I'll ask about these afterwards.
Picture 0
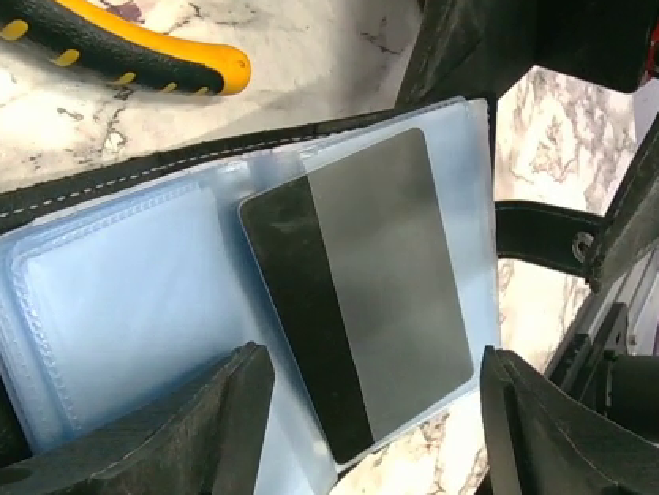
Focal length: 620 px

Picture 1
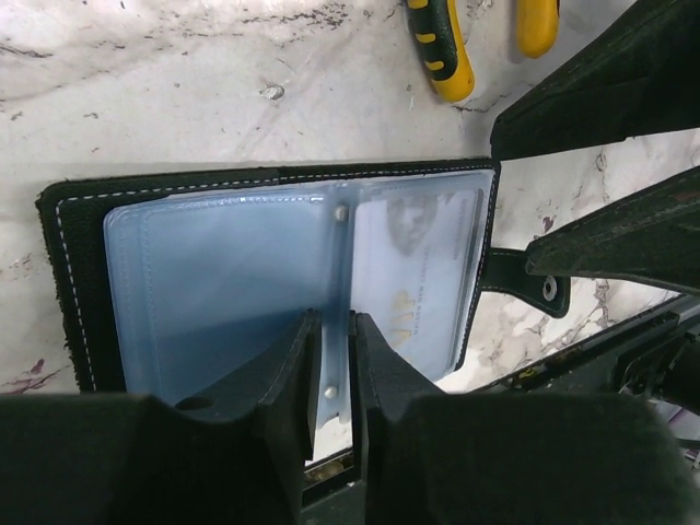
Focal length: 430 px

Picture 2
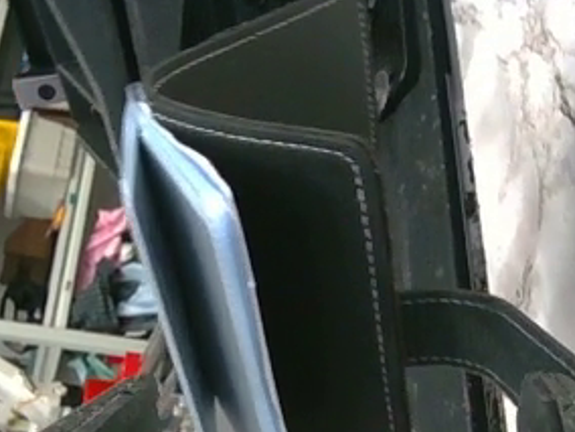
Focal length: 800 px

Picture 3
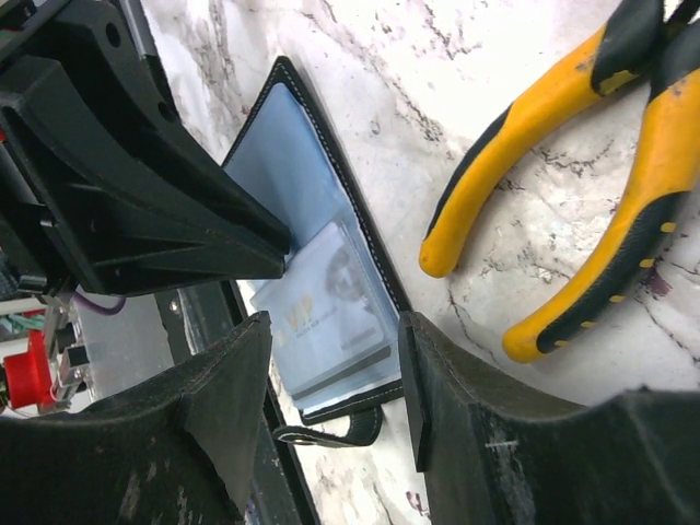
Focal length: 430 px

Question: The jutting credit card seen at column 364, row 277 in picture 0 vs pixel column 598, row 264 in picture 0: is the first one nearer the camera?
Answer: no

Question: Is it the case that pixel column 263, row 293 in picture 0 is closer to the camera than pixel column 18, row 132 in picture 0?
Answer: no

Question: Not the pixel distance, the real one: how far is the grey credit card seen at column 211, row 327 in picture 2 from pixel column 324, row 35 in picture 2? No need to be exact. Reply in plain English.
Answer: A straight line from the grey credit card seen at column 211, row 327 in picture 2 to pixel column 324, row 35 in picture 2 would be 91mm long.

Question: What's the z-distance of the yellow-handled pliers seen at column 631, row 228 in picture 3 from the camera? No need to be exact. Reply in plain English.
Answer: The estimated depth of the yellow-handled pliers seen at column 631, row 228 in picture 3 from the camera is 97mm.

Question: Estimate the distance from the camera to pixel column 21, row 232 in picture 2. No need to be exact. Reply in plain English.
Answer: Pixel column 21, row 232 in picture 2 is at a depth of 2472mm.

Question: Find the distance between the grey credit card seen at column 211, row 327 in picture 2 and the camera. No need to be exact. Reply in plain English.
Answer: The estimated depth of the grey credit card seen at column 211, row 327 in picture 2 from the camera is 179mm.

